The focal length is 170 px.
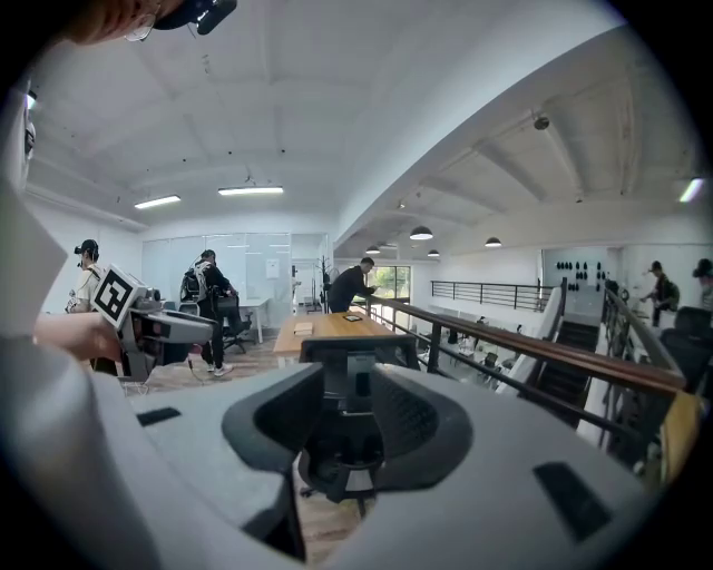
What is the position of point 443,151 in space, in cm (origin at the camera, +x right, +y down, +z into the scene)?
(65.6, -92.0, 89.3)

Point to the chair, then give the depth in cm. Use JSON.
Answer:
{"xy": [348, 354], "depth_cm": 34.7}

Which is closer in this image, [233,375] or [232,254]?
[233,375]

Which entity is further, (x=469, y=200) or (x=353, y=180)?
(x=469, y=200)

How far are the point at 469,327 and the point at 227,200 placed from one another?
4.91 m

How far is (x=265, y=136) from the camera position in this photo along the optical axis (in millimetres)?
2112

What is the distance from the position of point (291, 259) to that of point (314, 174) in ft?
6.63

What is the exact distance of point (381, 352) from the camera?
1.184 ft

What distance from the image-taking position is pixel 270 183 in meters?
3.28

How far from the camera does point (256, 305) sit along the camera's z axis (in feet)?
9.63

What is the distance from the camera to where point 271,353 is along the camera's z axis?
2.68m

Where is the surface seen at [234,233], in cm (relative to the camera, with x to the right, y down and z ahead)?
(-269.7, -120.6, 341.4)

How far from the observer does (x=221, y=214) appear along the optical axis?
128.88 inches

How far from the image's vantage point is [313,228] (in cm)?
392.8

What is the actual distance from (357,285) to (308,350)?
192.3 cm

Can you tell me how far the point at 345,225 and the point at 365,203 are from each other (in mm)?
1032

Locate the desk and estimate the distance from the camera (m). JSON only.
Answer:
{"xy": [332, 326], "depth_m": 1.661}

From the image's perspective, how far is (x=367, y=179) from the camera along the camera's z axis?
1993 mm

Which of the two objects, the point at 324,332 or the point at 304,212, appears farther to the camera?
the point at 304,212
